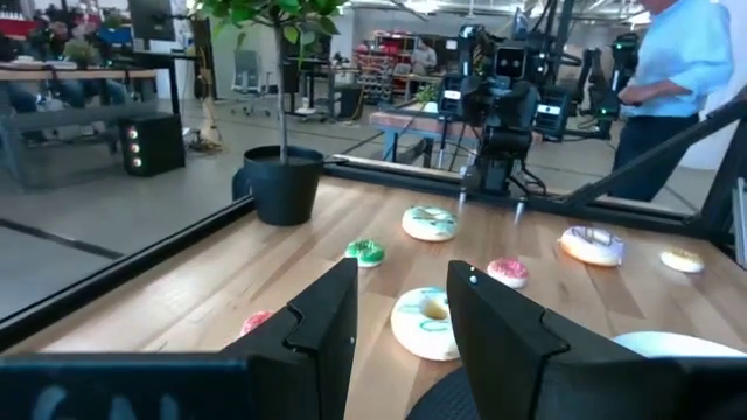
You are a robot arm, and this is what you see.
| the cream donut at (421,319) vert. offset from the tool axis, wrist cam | 0.151 m down |
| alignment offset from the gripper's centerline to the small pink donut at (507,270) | 0.151 m right and 0.170 m down |
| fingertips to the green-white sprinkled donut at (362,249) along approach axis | 0.350 m |
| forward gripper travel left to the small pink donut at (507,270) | 0.322 m |
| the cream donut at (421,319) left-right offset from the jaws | 0.030 m right |
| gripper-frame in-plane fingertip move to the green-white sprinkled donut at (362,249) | 0.030 m left and 0.155 m down |
